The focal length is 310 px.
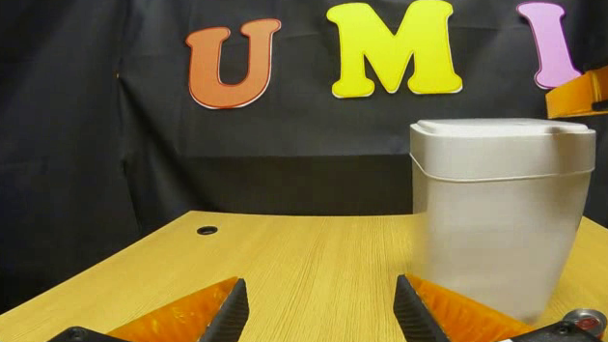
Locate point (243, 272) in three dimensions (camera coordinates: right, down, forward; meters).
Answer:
(-0.101, 0.191, 0.479)

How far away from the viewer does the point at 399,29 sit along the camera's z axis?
0.67 metres

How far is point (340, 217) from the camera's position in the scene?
708mm

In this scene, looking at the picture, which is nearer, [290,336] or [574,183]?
[574,183]

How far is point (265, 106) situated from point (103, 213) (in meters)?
0.61

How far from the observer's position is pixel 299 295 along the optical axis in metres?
0.41

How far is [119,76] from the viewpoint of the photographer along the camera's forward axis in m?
0.80

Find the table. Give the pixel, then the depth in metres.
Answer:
(309,284), 0.439 metres

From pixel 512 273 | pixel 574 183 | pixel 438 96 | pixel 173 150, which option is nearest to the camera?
pixel 574 183

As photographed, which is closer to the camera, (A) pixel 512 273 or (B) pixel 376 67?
(A) pixel 512 273

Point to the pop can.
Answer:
(588, 324)

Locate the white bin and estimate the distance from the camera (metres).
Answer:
(500,214), 0.227 metres

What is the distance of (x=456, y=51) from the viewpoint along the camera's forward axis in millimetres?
639

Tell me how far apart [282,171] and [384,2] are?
0.56m

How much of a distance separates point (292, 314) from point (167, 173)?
63.0 cm

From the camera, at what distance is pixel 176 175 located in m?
0.83

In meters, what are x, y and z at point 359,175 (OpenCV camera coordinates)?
(0.131, 0.012, 0.720)

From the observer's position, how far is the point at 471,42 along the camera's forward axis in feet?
2.04

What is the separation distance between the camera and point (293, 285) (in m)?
0.44

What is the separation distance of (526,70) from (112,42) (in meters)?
1.19
